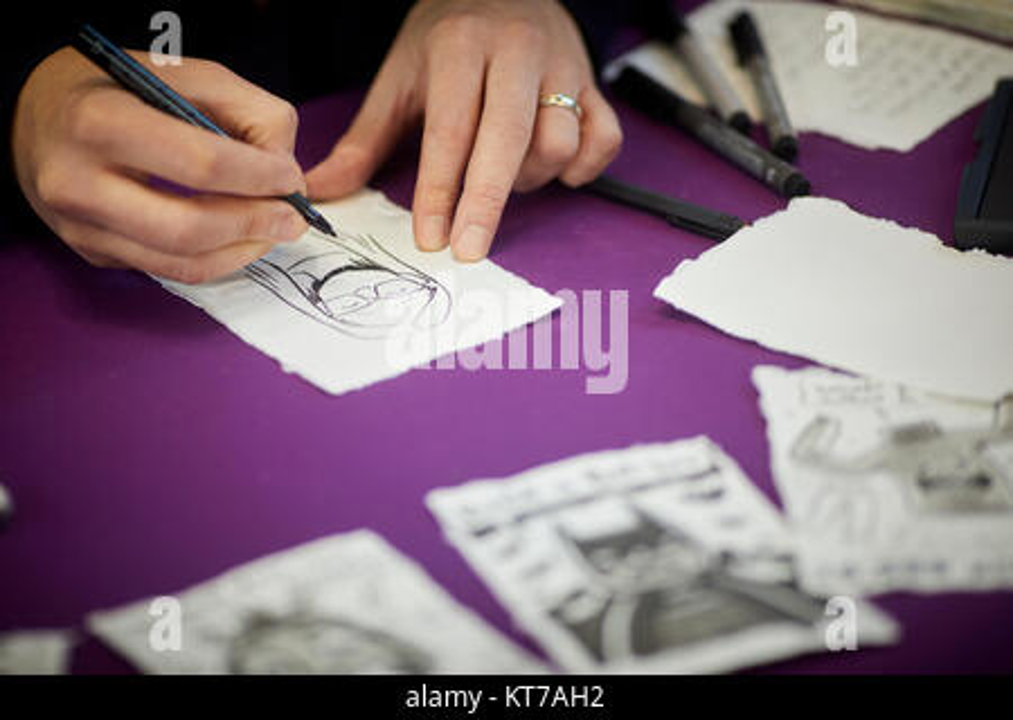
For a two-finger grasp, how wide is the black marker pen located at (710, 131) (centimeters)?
1.2 cm
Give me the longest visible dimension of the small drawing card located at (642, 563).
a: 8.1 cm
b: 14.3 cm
b
